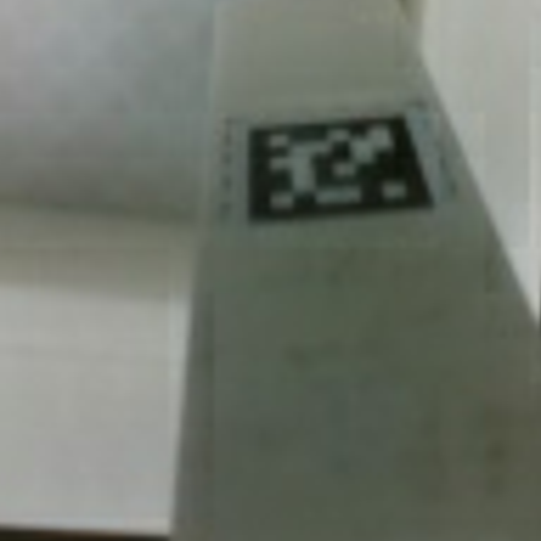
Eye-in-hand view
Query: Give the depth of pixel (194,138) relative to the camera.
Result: Roughly 18.7cm.
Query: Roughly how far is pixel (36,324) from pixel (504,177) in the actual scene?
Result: Roughly 8.8cm.
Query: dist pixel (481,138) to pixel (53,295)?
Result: Roughly 8.1cm.
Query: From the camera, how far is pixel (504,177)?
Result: Roughly 16.4cm.
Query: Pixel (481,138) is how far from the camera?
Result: Roughly 16.3cm.
